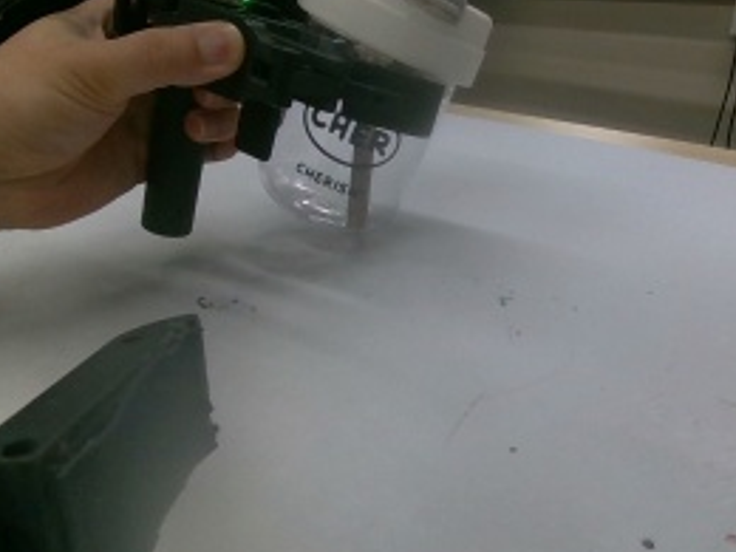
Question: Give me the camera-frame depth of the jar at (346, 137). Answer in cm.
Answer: 26.2cm

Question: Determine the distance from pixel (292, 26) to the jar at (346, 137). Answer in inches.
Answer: 1.8in

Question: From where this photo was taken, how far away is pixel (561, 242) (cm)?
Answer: 30.3cm

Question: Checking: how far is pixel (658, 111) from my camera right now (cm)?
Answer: 140.9cm

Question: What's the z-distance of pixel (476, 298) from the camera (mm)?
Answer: 261mm

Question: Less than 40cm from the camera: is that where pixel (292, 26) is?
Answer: yep

